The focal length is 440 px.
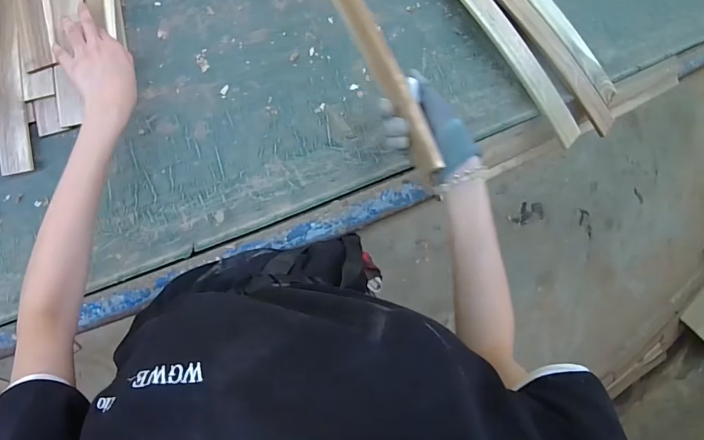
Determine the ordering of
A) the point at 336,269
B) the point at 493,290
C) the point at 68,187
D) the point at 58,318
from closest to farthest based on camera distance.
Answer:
the point at 58,318
the point at 68,187
the point at 493,290
the point at 336,269

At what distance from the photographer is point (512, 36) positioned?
0.56 metres

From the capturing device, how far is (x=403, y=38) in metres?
0.55

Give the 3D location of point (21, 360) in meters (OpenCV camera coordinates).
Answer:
(-0.233, 0.108, 0.241)

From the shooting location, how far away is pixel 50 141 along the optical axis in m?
0.44

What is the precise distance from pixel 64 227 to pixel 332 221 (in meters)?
0.34

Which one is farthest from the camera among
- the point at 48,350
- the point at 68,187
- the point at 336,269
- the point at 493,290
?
the point at 336,269

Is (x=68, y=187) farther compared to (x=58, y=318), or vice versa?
(x=68, y=187)

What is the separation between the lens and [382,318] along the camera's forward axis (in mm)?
241

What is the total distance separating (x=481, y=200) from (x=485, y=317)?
0.371 feet

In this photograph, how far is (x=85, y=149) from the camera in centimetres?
33.8

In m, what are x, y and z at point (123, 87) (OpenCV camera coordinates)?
(-0.216, -0.130, 0.370)

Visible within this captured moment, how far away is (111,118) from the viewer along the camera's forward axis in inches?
13.80

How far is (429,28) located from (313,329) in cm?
47.6

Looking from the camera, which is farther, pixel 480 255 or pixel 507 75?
pixel 507 75

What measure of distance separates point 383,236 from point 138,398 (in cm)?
129.5

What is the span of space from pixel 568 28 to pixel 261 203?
0.54m

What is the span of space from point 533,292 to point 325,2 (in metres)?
1.52

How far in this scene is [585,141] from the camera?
166.5 centimetres

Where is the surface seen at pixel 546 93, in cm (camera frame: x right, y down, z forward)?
(28.8, -17.2, 57.1)

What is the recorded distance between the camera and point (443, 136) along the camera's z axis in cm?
43.6

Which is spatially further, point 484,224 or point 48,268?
point 484,224

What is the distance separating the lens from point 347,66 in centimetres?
53.5
